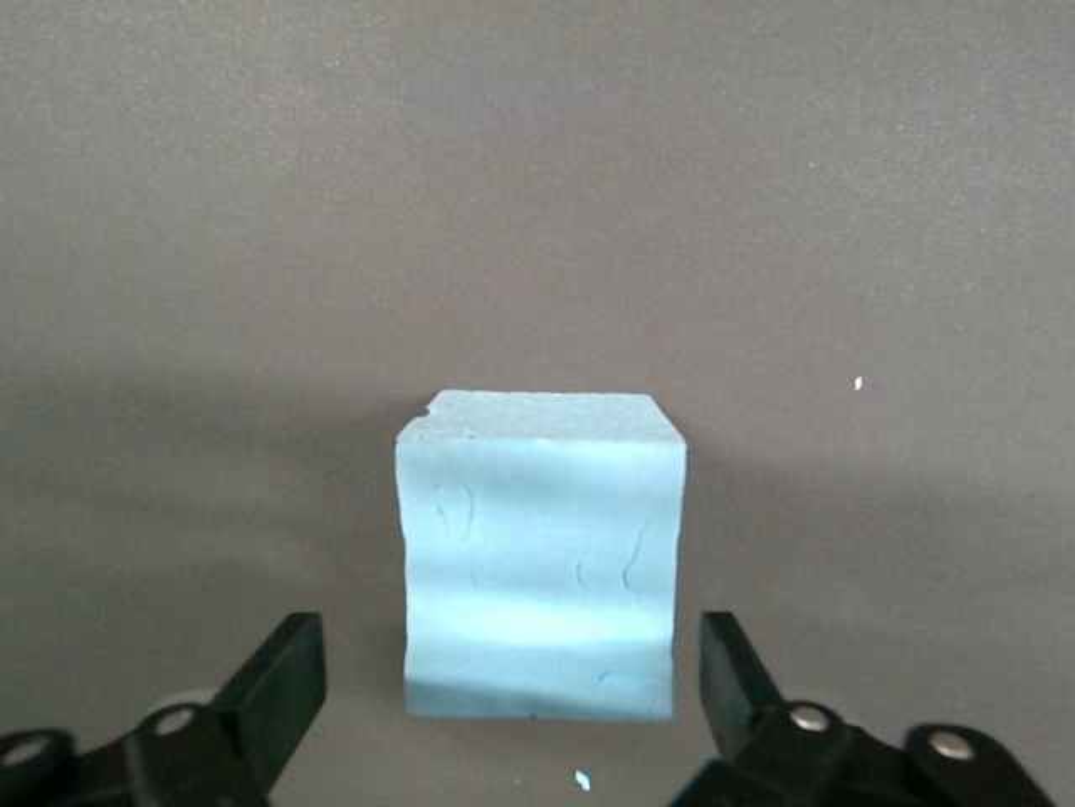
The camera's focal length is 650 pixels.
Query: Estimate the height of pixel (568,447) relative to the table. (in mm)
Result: 58 mm
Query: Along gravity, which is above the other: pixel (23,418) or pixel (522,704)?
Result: Pixel (522,704)
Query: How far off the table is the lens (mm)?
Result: 186 mm
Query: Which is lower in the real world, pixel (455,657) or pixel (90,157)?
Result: Pixel (90,157)
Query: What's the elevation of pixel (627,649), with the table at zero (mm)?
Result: 61 mm
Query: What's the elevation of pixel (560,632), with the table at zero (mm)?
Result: 61 mm
